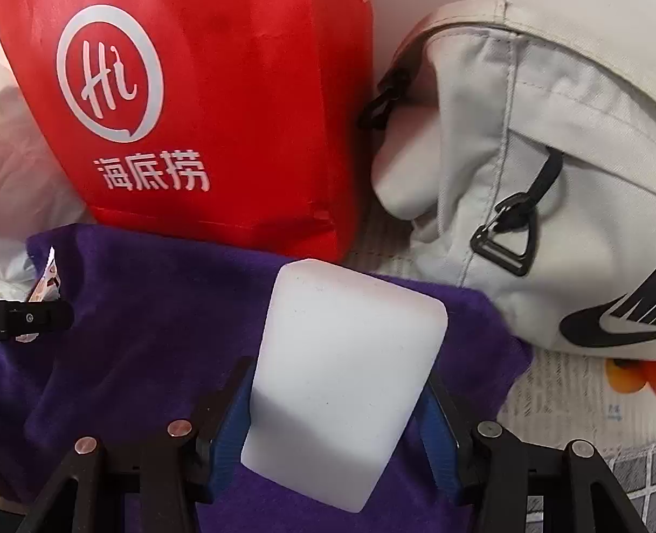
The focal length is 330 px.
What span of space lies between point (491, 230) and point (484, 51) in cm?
8.4

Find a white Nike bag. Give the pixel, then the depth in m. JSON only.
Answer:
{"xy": [598, 193], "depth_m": 0.106}

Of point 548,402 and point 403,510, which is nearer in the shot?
point 403,510

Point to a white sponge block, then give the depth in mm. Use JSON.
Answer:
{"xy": [345, 382], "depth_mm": 91}

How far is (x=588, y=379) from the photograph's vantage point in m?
0.158

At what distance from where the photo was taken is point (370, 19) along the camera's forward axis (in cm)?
15.7

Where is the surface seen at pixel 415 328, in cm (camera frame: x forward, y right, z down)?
(8.7, 2.4, 1.7)

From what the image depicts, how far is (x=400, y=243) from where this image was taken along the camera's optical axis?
0.234 m

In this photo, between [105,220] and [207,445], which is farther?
[105,220]

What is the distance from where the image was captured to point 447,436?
0.072 metres

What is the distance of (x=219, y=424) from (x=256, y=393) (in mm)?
25

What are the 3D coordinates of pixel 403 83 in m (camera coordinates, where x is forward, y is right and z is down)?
(0.179, 0.046, -0.113)

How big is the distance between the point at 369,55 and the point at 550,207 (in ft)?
0.440

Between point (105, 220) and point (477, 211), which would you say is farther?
point (105, 220)

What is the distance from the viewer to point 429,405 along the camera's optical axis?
9.0 cm

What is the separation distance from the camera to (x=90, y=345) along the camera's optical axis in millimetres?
193

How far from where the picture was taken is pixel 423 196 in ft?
0.550

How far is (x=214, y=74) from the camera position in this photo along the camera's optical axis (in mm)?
117

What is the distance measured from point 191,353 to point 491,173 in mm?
196
